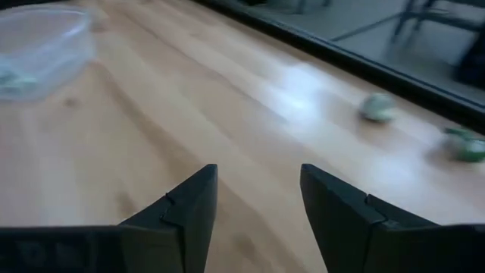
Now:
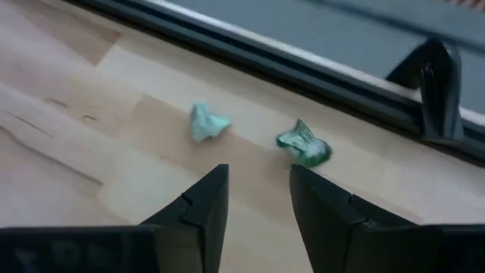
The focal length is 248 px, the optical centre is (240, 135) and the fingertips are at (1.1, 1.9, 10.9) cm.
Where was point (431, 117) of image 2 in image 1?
out of view
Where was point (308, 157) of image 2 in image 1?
[467, 154]
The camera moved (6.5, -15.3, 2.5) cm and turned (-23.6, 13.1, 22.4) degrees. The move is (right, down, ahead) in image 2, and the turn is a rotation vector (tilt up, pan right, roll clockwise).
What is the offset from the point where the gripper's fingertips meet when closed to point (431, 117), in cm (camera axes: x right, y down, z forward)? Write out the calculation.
Same point in image 1: out of view, so can't triangulate
Depth ≈ 16.8 cm
Right of the camera ≈ 13.2 cm
Down from the camera ≈ -1.2 cm
From the fingertips = (right, down, depth) − fingertips = (13.2, -1.2, 16.8) − (1.1, 1.9, 10.9) = (12.1, -3.1, 5.9) cm
Between the fingers? no
